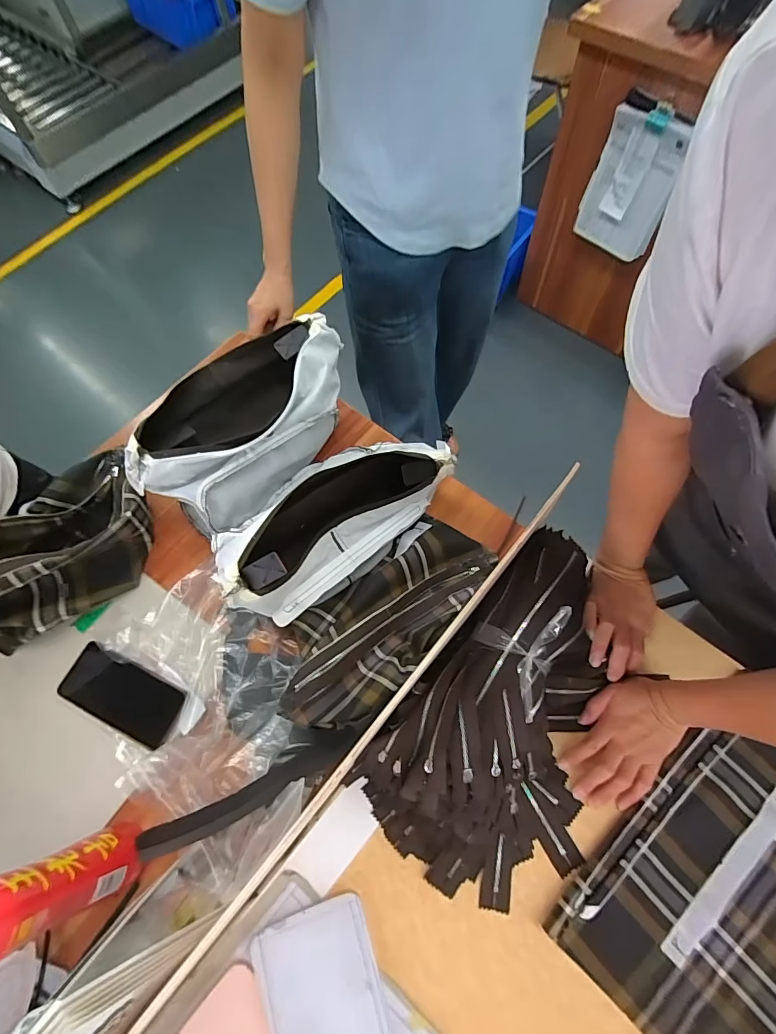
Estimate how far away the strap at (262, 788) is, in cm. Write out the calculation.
Endpoints: (139, 859), (359, 729)
Physical span ≈ 27.0 cm
Span in the image = sqrt((359 - 139)^2 + (859 - 729)^2) = 256 px
Focal length ≈ 430 px
Distance from the camera = focal length * physical span / span in the image = 430 * 27.0 / 256 = 45.4 cm
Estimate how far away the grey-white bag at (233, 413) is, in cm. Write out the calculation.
Endpoints: (141, 494), (324, 317)
Physical span ≈ 33.2 cm
Span in the image = sqrt((324 - 141)^2 + (494 - 317)^2) = 255 px
Distance from the camera = focal length * physical span / span in the image = 430 * 33.2 / 255 = 56.0 cm
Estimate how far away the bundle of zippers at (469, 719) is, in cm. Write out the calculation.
Endpoints: (505, 570), (505, 914)
Physical span ≈ 37.5 cm
Span in the image = 914 - 570 = 344 px
Distance from the camera = focal length * physical span / span in the image = 430 * 37.5 / 344 = 46.9 cm
